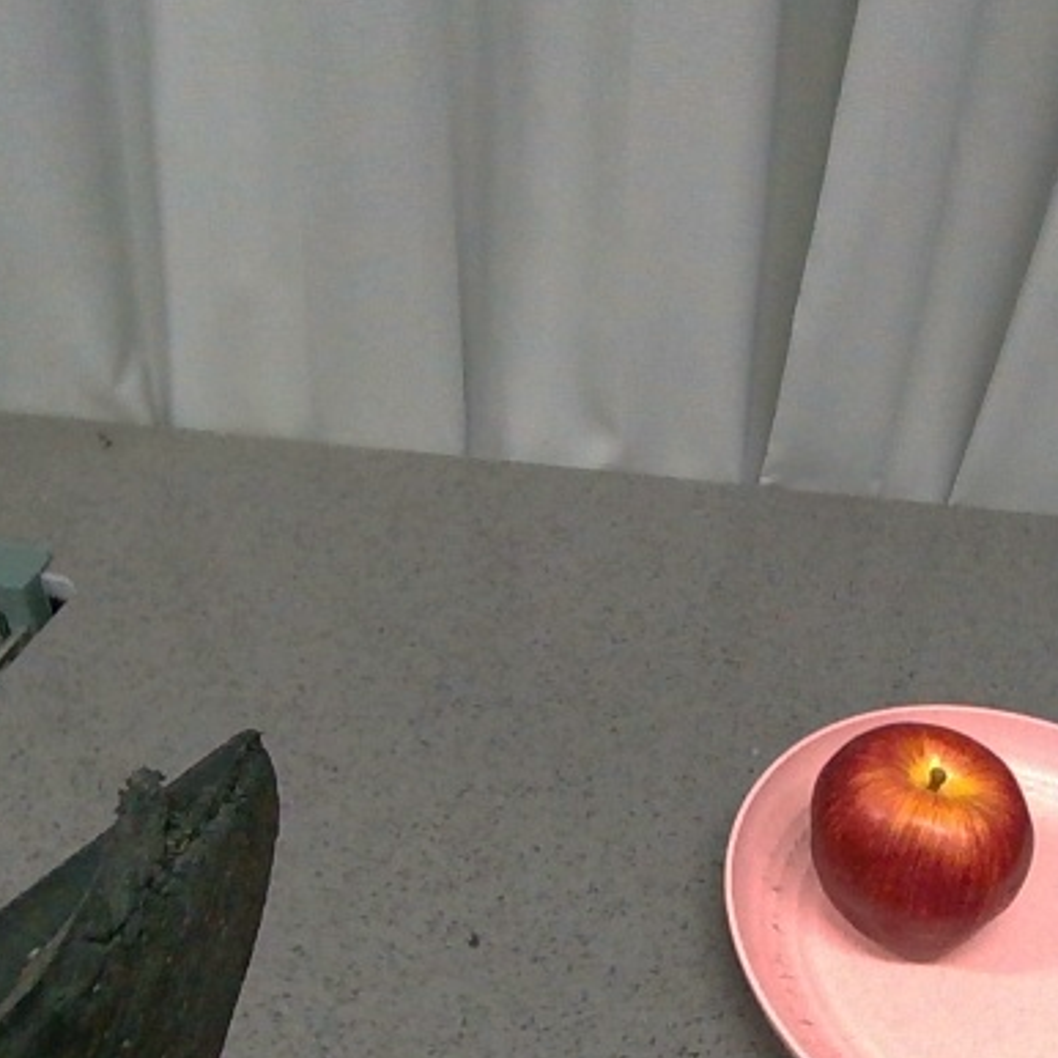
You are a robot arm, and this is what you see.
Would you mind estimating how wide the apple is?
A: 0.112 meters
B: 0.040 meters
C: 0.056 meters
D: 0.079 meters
D
